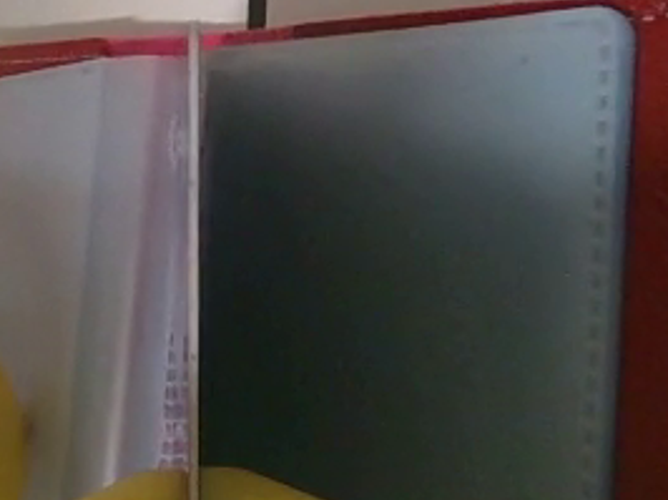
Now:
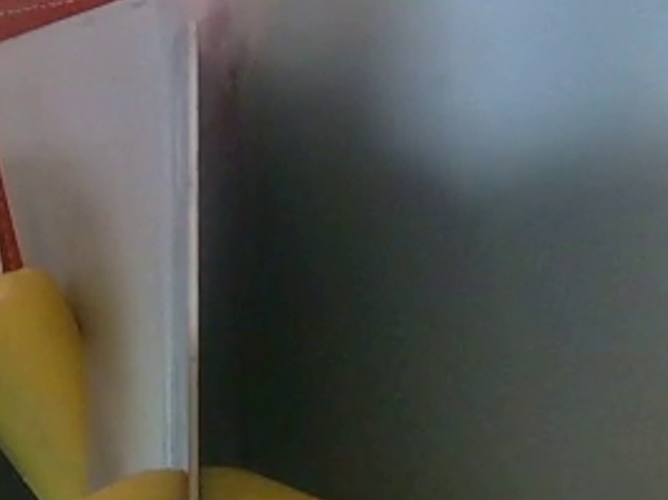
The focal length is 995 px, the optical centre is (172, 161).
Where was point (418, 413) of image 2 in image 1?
[307, 436]
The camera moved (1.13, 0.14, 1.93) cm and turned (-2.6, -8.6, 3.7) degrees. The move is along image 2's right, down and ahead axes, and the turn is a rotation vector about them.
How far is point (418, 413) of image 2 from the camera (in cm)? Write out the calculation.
In image 1: (307, 436)
Lens distortion: small
Corrected for the turn = (307, 436) rotated by (2.6, 8.6, -3.7) degrees = (478, 382)
Disparity in x = 478 − 418 = 60 px
Pixels from centre = 478 − 172 = 306 px
Depth = (focal length × move right − pixels from centre × move ahead) / disparity = (995 × 1.13 − 306 × 1.93) / 60 = (1124.35 − 590.58) / 60 = 533.77 / 60 = 8.9 cm
